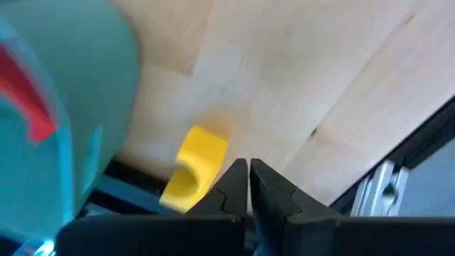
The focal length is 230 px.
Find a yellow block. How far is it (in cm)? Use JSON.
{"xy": [202, 150], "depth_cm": 16.7}
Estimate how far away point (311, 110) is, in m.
0.151
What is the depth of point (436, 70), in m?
0.124
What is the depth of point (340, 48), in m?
0.126
